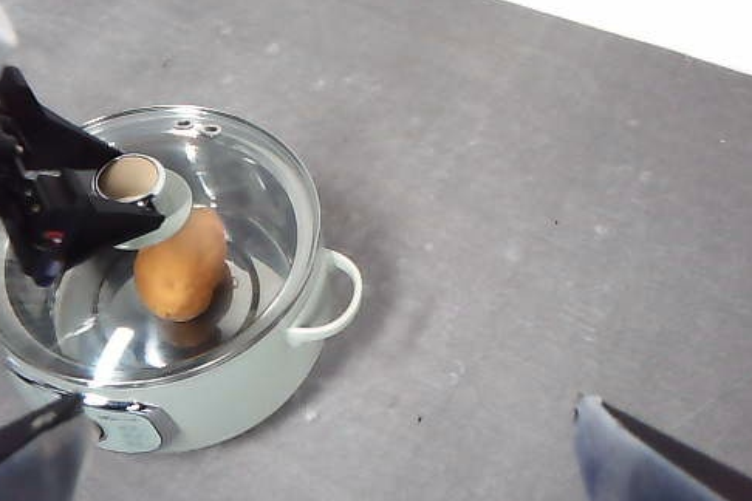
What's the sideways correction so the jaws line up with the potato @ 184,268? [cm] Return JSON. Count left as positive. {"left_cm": 10.9}
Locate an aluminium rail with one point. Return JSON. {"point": null}
